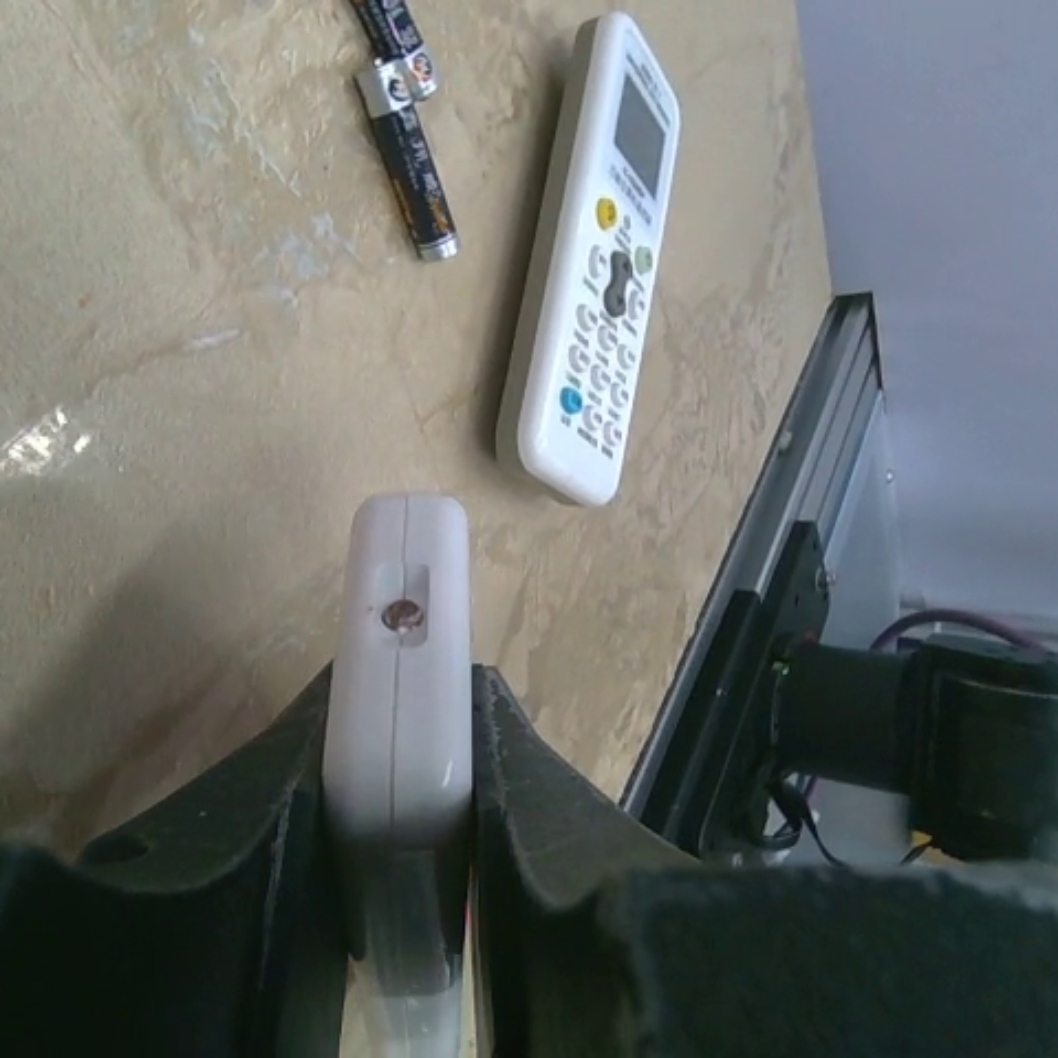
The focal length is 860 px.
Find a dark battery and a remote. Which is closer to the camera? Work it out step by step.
Dark battery: pixel (395, 126), depth: about 18.3 cm
Remote: pixel (567, 406), depth: about 21.8 cm
Depths: 18.3 < 21.8
Closer to the camera: dark battery
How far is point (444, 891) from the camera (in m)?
0.100
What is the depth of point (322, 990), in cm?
10.3
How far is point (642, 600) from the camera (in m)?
0.319
